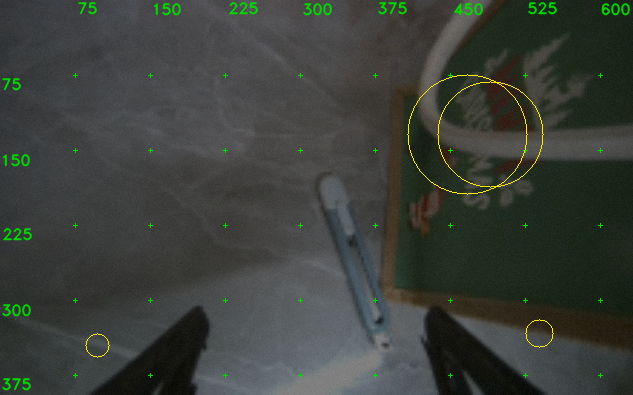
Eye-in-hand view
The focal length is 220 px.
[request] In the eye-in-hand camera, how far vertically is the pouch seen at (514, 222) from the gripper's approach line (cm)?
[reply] Up 1.3cm.
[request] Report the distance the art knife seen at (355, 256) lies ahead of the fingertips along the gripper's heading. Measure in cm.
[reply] ~10.8cm.
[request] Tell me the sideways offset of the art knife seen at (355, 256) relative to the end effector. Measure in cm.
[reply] Right 4.0cm.
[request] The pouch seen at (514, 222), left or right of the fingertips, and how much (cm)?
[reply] Right 12.2cm.
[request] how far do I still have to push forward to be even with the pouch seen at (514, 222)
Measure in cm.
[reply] ~5.1cm.
